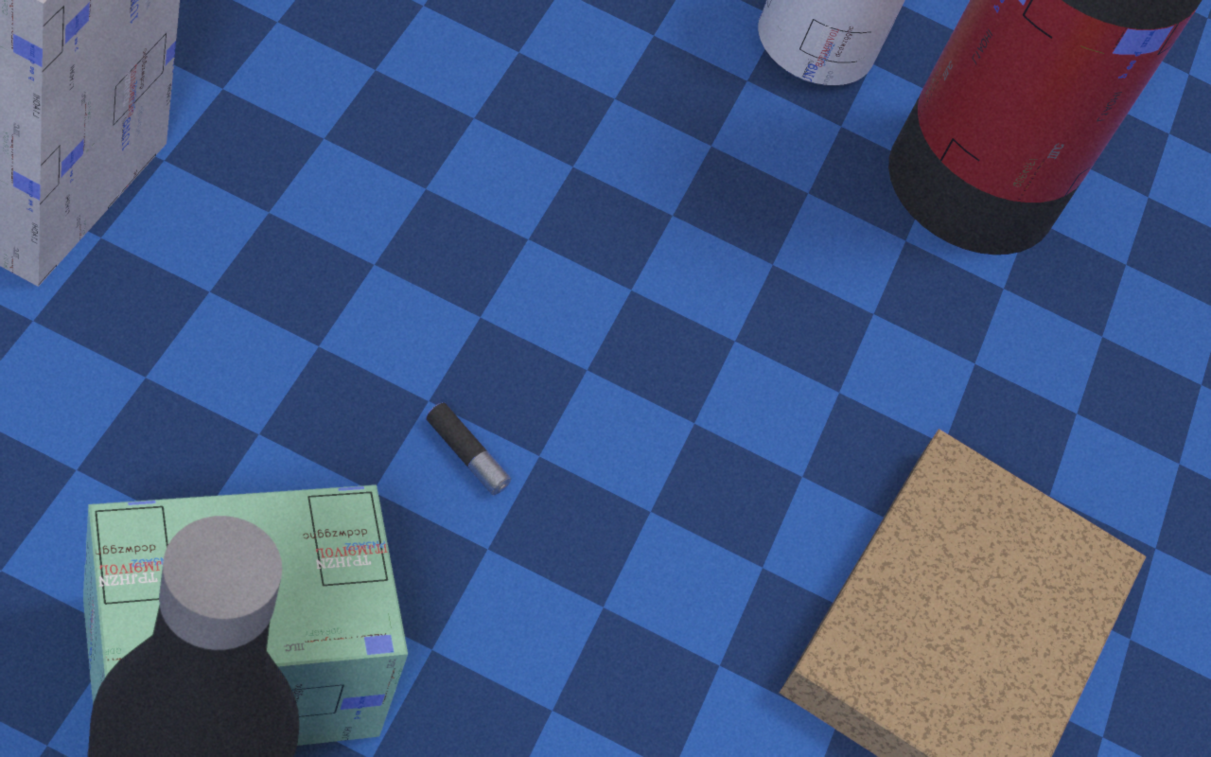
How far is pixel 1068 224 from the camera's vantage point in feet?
3.229

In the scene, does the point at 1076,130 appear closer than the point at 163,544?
No

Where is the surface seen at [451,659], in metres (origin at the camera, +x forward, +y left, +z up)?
(0.766, 0.059, -0.108)

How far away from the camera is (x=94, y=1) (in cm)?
72.8

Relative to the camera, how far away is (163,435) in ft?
2.599

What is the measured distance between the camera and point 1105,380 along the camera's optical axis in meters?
0.930

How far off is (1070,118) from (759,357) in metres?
0.174

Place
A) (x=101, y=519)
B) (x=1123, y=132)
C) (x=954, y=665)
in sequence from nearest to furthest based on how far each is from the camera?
(x=101, y=519) < (x=954, y=665) < (x=1123, y=132)

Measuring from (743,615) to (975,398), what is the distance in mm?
172

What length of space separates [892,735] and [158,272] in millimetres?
357

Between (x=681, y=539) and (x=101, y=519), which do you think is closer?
(x=101, y=519)

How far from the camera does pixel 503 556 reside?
798 mm

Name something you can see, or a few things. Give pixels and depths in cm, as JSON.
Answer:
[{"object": "battery", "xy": [468, 448], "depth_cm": 81.1}]

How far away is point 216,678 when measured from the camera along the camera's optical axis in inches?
20.65

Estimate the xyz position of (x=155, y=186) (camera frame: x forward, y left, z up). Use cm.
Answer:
(86.2, 19.5, 8.3)

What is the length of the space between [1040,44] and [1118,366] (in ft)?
0.558

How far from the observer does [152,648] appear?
53.3 cm

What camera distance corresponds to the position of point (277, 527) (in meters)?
0.702
